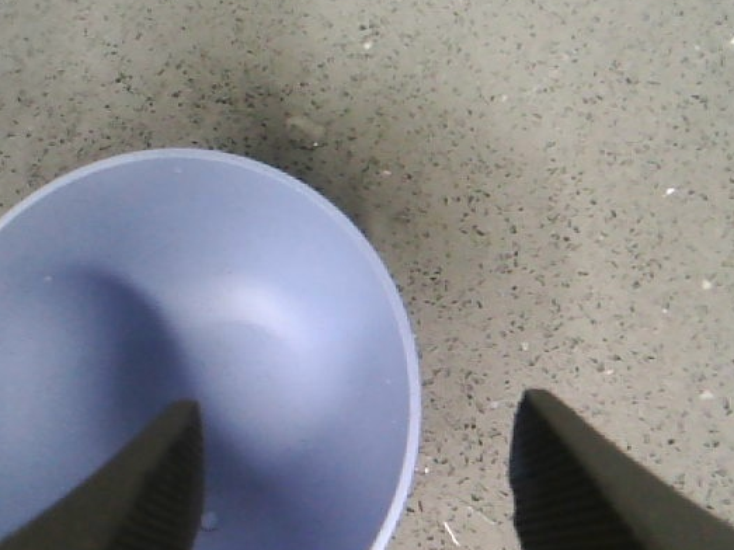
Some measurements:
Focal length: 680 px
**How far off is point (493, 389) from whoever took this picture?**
Around 10.0 inches

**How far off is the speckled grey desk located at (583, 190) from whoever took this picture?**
Around 10.5 inches

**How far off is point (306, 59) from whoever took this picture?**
Around 11.5 inches

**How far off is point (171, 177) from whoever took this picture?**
Around 8.5 inches

